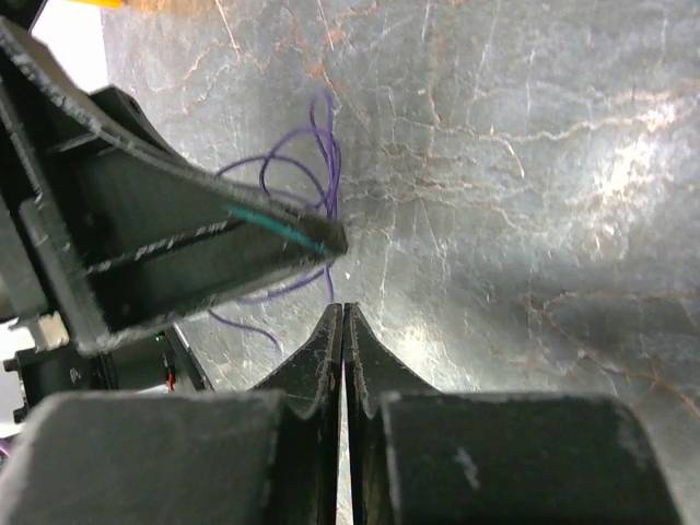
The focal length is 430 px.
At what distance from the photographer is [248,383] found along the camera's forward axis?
0.319m

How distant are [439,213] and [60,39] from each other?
2.031ft

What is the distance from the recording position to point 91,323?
12.7 centimetres

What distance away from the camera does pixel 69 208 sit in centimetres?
12.8

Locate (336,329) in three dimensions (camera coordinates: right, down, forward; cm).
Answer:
(-0.3, 1.8, 11.7)

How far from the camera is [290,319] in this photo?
24.2cm

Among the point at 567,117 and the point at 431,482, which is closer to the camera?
the point at 431,482

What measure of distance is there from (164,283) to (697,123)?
0.478 feet

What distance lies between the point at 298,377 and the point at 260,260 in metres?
0.066

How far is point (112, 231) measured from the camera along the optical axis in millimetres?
138

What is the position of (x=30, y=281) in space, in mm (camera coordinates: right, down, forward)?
(-97, 6, 128)

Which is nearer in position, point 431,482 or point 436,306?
point 431,482

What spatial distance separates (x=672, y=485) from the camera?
0.321ft

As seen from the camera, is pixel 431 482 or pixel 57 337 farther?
pixel 57 337

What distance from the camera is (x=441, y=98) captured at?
0.425ft

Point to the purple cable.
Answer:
(325, 164)

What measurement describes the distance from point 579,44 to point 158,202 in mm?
125

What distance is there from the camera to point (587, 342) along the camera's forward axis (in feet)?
0.352
